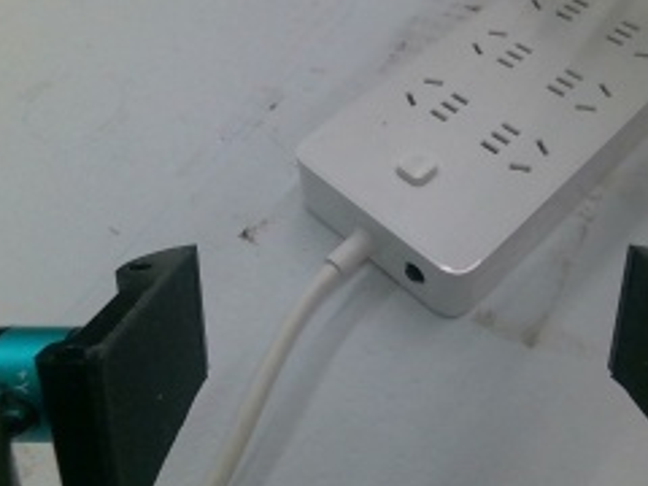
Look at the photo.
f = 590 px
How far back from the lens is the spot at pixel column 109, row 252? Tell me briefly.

Looks like 24.9 centimeters.

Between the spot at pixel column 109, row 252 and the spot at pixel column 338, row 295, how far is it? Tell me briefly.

About 9.9 centimeters apart.

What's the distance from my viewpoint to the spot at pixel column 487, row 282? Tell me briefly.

Estimated at 20.8 centimeters.

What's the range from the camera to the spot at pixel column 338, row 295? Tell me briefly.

Estimated at 22.4 centimeters.

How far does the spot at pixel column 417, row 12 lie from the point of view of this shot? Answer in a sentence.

It's about 32.1 centimeters away.

